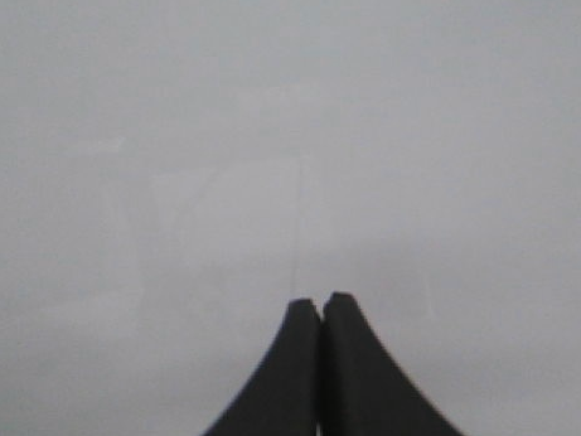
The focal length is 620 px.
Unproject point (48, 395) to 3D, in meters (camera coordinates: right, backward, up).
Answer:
(-0.144, -0.391, -0.105)

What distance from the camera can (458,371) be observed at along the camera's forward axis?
36.6 centimetres

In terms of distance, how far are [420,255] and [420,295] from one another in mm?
26

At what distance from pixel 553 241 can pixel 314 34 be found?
16.6 centimetres

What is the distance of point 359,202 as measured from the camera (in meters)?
0.319

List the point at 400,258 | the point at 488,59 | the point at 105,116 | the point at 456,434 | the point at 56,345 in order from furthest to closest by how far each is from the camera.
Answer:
the point at 56,345 → the point at 400,258 → the point at 105,116 → the point at 488,59 → the point at 456,434

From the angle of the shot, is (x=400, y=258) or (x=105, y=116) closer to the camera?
(x=105, y=116)

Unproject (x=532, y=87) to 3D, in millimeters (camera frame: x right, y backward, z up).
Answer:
(115, -285, 62)

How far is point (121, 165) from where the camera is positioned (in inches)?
12.53

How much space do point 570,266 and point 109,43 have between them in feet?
0.858

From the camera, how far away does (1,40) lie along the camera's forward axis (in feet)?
0.968

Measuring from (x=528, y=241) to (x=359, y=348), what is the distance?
25.6 cm

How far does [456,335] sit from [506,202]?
0.287ft

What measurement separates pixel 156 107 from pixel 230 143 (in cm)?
3.9

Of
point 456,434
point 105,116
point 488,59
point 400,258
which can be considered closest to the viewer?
point 456,434

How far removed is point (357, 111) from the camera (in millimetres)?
296

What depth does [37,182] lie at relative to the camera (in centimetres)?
32.5

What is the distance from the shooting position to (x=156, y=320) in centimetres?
36.1

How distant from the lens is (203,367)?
0.375 metres

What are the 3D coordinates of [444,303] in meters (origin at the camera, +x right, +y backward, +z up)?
(0.086, -0.344, -0.047)

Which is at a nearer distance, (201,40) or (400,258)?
(201,40)

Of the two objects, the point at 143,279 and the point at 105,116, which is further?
the point at 143,279

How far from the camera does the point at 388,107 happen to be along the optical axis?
0.965 feet
